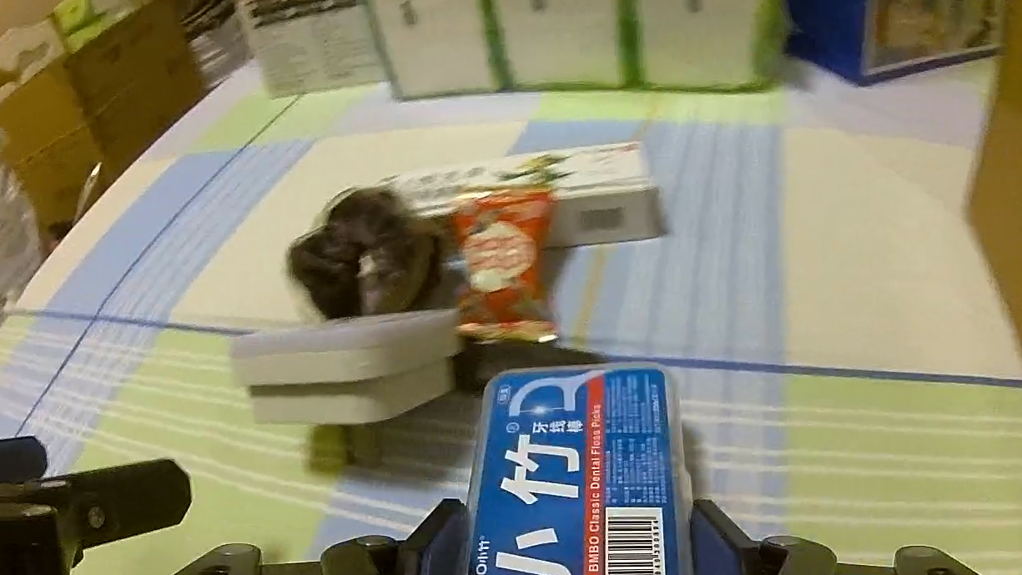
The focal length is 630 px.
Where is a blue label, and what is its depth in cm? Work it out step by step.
Location: (576, 537)
Endpoints: (477, 496), (674, 496)
Apparent size = 674 - 477 = 197 px
Actual size ~ 4.1 cm
Depth = focal length * actual size / apparent size = 630 * 4.1 / 197 = 13.1 cm
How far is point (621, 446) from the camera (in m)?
0.137
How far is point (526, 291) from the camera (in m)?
0.229
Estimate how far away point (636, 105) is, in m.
0.345
